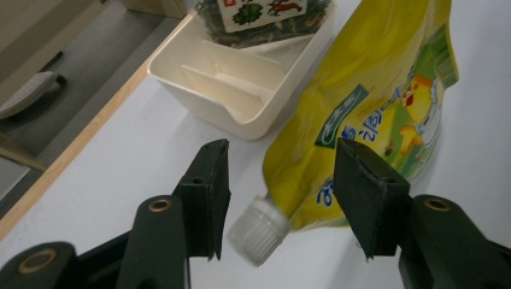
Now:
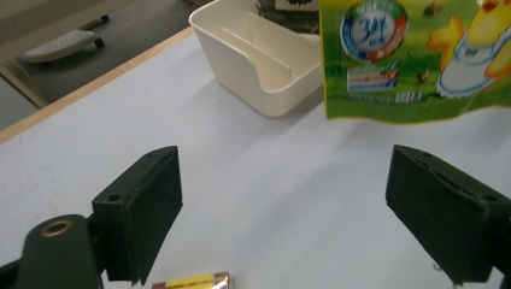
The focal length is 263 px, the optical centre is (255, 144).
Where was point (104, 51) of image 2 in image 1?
[68, 87]
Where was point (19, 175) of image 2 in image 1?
hidden
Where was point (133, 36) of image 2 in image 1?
[93, 64]
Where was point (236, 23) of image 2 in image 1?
[194, 54]
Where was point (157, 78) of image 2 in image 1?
[134, 126]
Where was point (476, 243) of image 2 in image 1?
on the gripper
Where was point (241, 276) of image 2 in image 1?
out of view
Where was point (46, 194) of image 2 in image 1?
hidden
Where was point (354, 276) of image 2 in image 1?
[365, 274]
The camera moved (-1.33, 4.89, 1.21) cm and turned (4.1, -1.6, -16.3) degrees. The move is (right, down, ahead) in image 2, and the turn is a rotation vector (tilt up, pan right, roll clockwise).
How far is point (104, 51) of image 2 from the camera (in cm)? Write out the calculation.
In image 1: (68, 87)
Lens distortion: small
With the camera's turn undone = (68, 87) rotated by (-4.1, 1.6, 16.3) degrees = (102, 60)
Disparity in y = 60 - 51 = 9 px, too small to triangulate
Depth by eye ≈ 159.9 cm
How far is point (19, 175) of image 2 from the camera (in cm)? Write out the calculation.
In image 1: hidden, so can't triangulate
Depth by eye ≈ 30.7 cm
